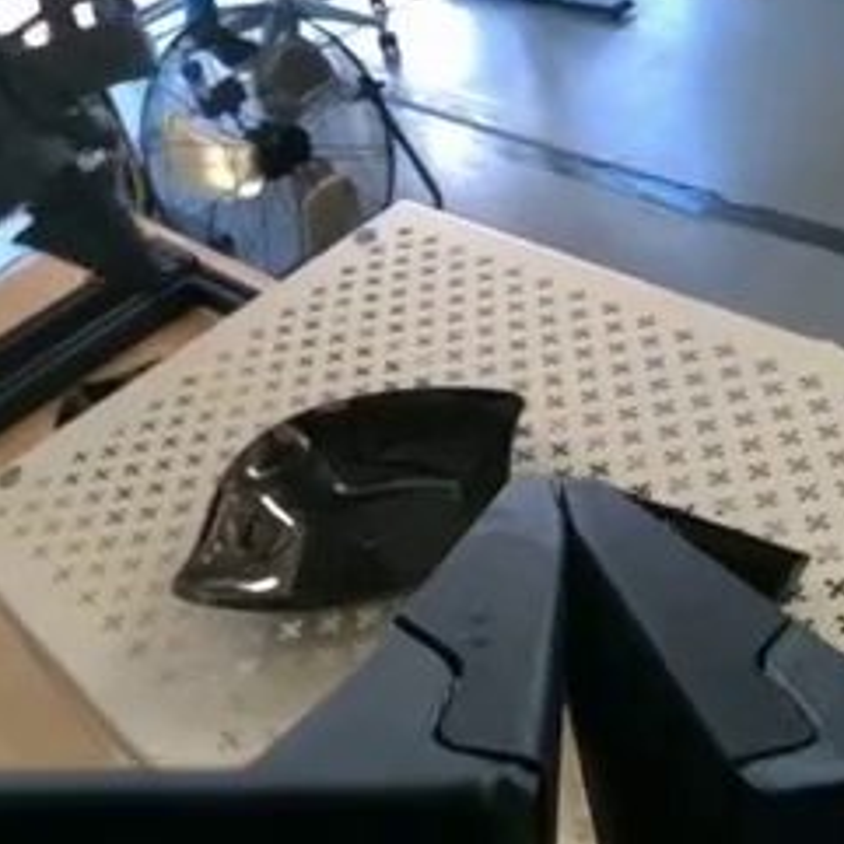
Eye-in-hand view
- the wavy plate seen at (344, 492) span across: 9 centimetres
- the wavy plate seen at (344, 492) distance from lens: 32 centimetres
